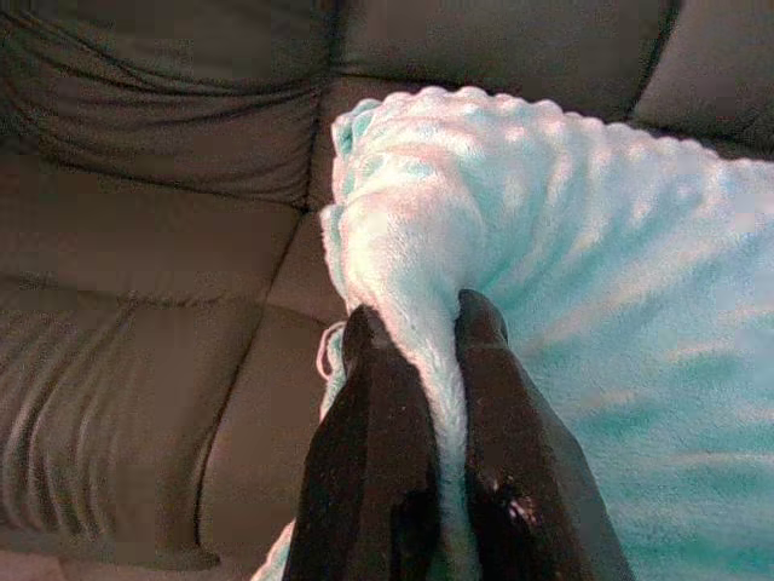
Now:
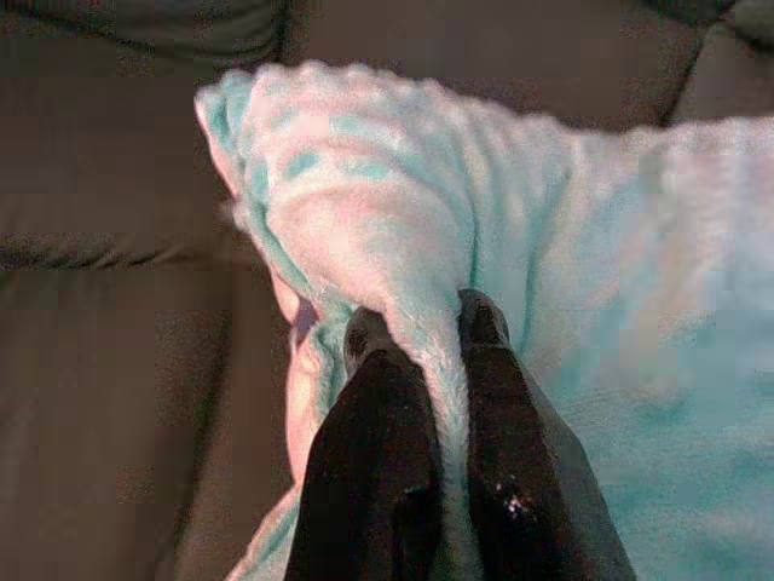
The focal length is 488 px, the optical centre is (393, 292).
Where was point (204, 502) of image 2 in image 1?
[238, 409]
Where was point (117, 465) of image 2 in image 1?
[191, 384]
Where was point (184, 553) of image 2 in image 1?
[224, 435]
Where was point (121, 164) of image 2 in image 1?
[205, 248]
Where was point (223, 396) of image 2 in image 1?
[253, 359]
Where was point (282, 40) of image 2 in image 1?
[308, 178]
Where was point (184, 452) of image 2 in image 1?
[228, 383]
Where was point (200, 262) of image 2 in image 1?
[247, 296]
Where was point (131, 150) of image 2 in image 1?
[211, 241]
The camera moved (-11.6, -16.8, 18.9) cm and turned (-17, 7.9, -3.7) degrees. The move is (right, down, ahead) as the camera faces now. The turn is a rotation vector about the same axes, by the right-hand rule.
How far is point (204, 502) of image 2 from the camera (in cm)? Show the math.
Same point in image 1: (238, 409)
Lens distortion: small
With the camera's turn undone = (238, 409) rotated by (17, -7.9, 3.7) degrees = (162, 251)
Shift in y = 251 − 502 = -251 px
Pixels from centre = 251 − 292 = -41 px
Depth = (focal length × move down − pixels from centre × move ahead) ÷ shift = (488 × (-16.8) − (-41) × 18.9) ÷ (-251) = (-8198.4 − (-774.9)) ÷ (-251) = -7423.5 ÷ (-251) = 29.6 cm
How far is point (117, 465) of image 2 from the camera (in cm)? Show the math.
Same point in image 1: (191, 384)
Lens distortion: small
With the camera's turn undone = (191, 384) rotated by (17, -7.9, 3.7) degrees = (107, 223)
Shift in y = 223 − 465 = -242 px
Pixels from centre = 223 − 292 = -69 px
Depth = (focal length × move down − pixels from centre × move ahead) ÷ shift = (488 × (-16.8) − (-69) × 18.9) ÷ (-242) = (-8198.4 − (-1304.1)) ÷ (-242) = -6894.3 ÷ (-242) = 28.5 cm
